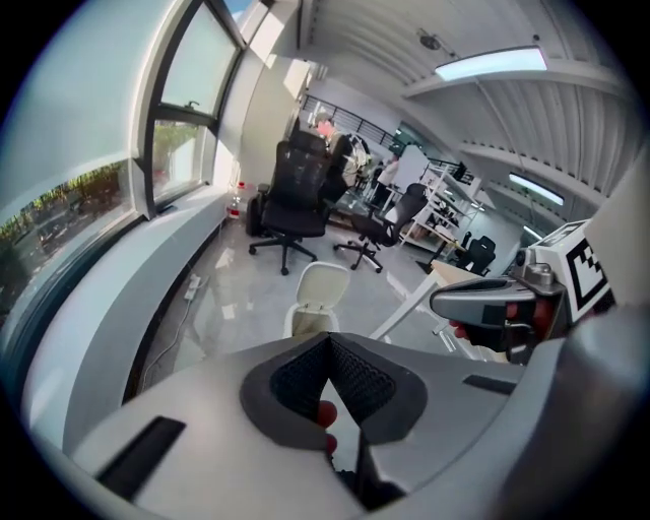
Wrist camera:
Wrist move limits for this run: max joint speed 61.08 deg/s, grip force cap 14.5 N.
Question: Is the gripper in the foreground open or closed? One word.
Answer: Open

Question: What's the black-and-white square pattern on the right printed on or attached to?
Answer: It's on the side of a white box-like block.

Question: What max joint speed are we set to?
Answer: 61.08 deg/s

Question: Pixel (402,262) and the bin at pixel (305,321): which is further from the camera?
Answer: Comparing how far pixel (402,262) and the bin at pixel (305,321) are from the camera, the farther is pixel (402,262).

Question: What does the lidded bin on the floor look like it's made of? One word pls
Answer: Plastic

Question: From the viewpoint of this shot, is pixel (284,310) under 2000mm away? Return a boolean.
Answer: True

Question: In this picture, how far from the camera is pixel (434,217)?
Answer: Judging by eye, pixel (434,217) is 3398mm from the camera.

